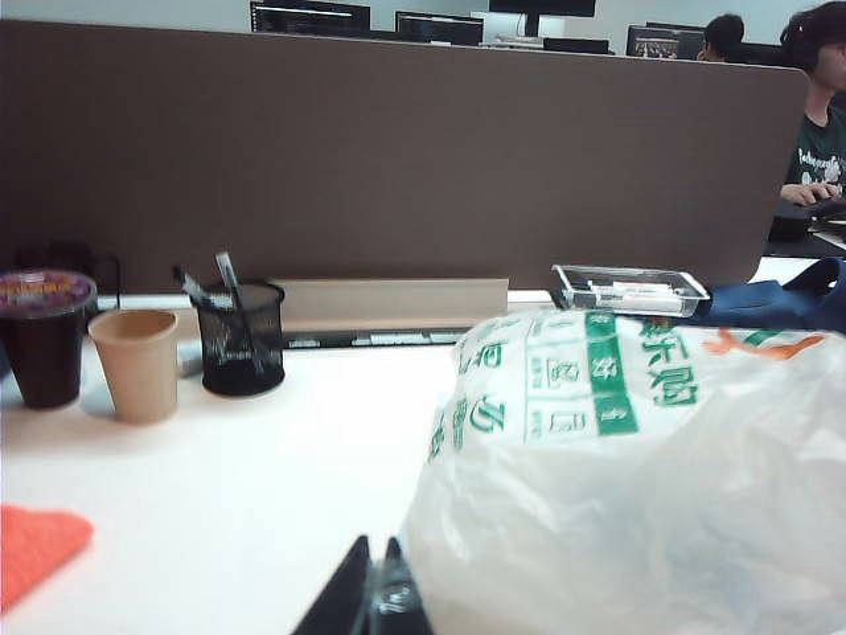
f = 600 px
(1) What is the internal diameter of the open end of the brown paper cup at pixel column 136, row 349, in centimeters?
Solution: 6.6 cm
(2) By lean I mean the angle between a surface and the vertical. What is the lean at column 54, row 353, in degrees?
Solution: 17°
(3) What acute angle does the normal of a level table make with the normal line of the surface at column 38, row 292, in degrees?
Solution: 9°
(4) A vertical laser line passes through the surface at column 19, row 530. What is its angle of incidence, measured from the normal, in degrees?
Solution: 10°
